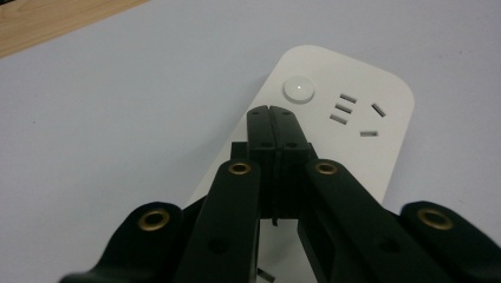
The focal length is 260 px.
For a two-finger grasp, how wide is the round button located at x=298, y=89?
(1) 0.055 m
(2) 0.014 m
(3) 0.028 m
(2) 0.014 m
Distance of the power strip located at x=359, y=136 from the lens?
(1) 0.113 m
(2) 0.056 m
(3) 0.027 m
(1) 0.113 m
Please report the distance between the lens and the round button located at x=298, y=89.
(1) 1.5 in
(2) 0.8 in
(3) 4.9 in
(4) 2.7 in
(3) 4.9 in
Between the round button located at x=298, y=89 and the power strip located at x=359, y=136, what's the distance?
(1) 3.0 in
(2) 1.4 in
(2) 1.4 in
